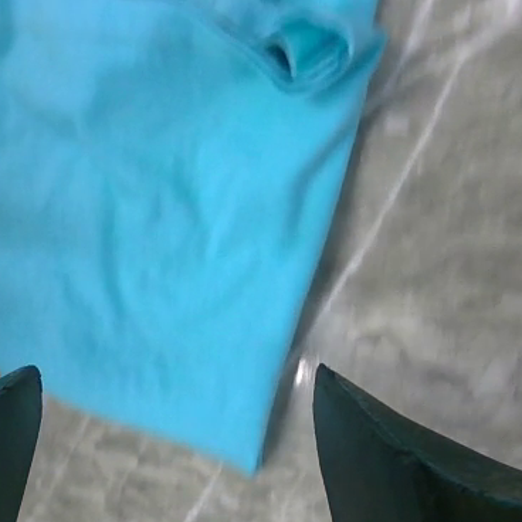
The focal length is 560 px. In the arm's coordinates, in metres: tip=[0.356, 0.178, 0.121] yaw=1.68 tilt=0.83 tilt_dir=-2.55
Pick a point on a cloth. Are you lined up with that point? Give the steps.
Cloth: pixel (143, 136)
Where the gripper would land if lowered straight down: (284, 324)
Offset right in the picture ≈ -0.072 m
Offset up in the picture ≈ 0.079 m
Picture right, in the arm's axes = (cos(yaw), sin(yaw)) = (cos(1.68), sin(1.68)) = (-0.109, 0.994)
Picture up, in the arm's axes = (-sin(yaw), cos(yaw)) = (-0.994, -0.109)
Move = offset right × picture right + offset up × picture up = -0.072 × (-0.109, 0.994) + 0.079 × (-0.994, -0.109) = (-0.071, -0.080) m
Target = tip + move = (0.356, 0.178) + (-0.071, -0.080) = (0.285, 0.098) m
Length of the move = √((-0.071)² + (-0.080)²) = 0.107 m
Lined up (within 0.02 m)? 0.107 ≥ 0.02, so no
